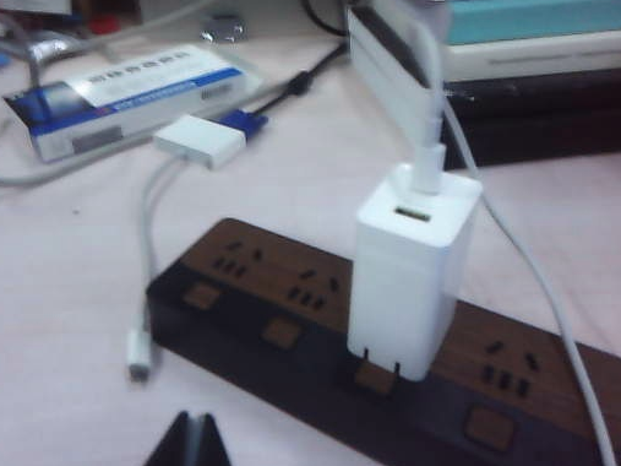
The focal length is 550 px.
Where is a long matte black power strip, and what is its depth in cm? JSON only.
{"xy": [312, 343], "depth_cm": 23.1}
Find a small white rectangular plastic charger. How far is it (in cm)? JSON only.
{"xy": [412, 269], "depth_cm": 18.7}
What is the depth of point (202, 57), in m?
0.526
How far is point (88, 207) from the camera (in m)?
0.374
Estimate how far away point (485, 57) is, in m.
0.384
